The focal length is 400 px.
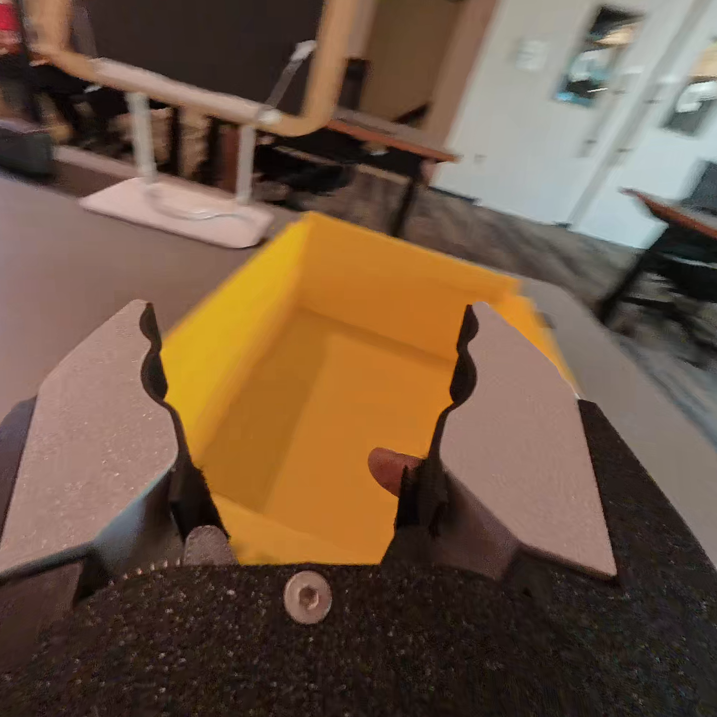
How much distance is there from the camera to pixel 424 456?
1.037 feet

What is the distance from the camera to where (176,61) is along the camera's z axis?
15.87 inches

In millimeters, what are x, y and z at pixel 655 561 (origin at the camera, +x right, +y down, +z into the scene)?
(42, 28, 67)

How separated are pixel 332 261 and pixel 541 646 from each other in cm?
36.6

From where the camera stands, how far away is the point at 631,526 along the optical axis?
2.80 inches

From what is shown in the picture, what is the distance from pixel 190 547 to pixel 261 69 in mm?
518

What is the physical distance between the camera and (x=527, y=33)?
12.142ft

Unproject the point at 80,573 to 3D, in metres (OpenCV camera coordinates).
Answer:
(-0.039, 0.029, 0.055)

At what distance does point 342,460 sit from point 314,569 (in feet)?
0.771

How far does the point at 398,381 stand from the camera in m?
0.379

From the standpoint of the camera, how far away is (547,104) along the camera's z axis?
405.3 centimetres

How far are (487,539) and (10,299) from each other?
394mm

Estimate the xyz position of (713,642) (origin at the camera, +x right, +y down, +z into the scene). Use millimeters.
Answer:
(43, 35, 60)

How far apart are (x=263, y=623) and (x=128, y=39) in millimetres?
577

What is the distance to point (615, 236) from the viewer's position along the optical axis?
485.4cm

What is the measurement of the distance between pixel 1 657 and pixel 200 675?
25mm

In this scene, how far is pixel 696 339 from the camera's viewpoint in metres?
2.573

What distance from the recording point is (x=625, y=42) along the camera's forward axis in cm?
375.8
